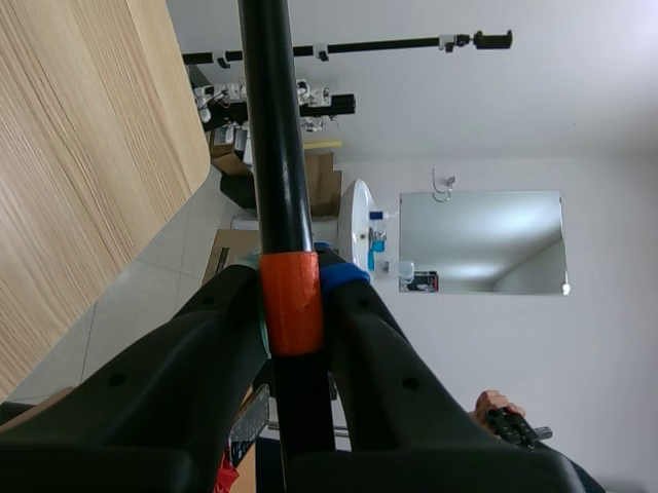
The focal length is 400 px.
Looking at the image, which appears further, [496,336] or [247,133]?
[496,336]

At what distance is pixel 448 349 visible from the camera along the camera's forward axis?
2279 mm

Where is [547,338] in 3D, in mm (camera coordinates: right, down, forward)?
(1165, 518, 2191)

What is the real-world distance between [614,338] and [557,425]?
55.7 centimetres

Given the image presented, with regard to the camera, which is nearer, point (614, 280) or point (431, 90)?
point (431, 90)

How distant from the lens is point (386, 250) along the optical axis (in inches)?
97.57

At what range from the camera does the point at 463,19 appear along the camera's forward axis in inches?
57.75

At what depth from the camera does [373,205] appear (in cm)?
246.6

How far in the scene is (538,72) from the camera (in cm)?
170.0

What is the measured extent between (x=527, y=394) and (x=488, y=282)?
634 millimetres

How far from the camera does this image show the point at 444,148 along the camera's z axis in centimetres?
239.0

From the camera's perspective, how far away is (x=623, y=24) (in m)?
1.423

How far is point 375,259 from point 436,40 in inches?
66.66

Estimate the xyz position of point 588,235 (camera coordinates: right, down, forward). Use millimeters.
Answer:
(1437, -49, 2261)

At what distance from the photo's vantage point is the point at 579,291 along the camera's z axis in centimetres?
221.1

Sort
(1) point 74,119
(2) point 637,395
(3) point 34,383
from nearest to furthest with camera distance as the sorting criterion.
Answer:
(1) point 74,119, (3) point 34,383, (2) point 637,395

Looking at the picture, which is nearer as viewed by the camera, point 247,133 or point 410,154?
point 247,133

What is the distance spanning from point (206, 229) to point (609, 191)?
222.9cm

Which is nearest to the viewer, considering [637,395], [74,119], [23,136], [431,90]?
[23,136]

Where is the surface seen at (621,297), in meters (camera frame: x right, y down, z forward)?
(1.557, 0.289, 2.161)

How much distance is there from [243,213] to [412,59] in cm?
122.4

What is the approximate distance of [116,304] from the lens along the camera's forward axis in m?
1.318

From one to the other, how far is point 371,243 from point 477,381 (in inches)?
38.08
